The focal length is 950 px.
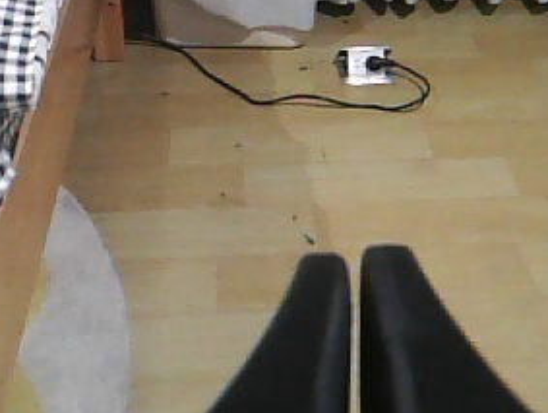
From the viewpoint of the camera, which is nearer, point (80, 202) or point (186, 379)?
point (186, 379)

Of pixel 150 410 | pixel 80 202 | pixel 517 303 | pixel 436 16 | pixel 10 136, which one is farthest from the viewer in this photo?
pixel 436 16

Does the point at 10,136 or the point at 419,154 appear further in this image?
the point at 419,154

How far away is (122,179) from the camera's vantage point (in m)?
1.72

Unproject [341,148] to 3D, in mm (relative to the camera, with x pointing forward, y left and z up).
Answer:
(1799, -127, 107)

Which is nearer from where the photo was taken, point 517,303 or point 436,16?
point 517,303

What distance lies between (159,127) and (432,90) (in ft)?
1.87

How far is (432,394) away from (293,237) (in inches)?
59.38

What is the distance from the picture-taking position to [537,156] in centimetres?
178.9

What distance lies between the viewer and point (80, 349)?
1384mm

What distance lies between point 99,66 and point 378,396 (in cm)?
197.9

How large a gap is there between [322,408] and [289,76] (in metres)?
1.95

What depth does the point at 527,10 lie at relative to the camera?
2287mm

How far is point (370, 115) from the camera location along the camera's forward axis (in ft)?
6.22

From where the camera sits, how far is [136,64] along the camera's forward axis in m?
2.04

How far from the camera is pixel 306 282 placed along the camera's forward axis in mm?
108

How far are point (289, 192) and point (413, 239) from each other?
23.9 cm

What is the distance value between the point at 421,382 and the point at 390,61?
6.438 feet

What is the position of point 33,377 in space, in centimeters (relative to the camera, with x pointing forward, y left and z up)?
(134.2, 31.2, -21.9)

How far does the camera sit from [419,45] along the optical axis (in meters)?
2.13

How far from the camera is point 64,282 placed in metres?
1.49

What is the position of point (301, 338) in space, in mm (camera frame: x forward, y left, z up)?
(97, -3, -13)

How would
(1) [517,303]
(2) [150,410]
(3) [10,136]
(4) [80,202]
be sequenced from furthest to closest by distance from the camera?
(4) [80,202], (1) [517,303], (2) [150,410], (3) [10,136]
